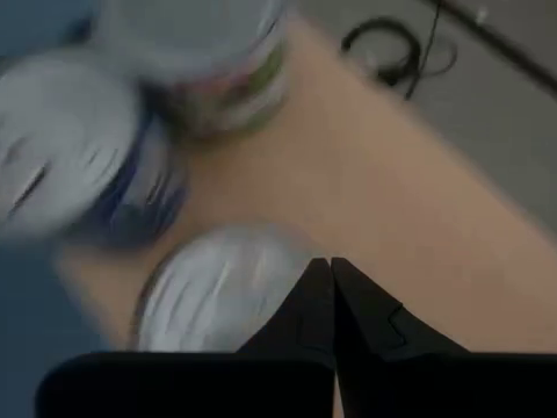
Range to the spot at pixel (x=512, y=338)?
Maybe 17.9 centimetres.
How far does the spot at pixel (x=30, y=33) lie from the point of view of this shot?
Close to 44.8 centimetres.
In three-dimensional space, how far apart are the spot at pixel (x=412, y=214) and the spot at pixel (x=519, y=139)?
Somewhere around 112.9 centimetres.
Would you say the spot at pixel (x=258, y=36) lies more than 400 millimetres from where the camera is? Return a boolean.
False
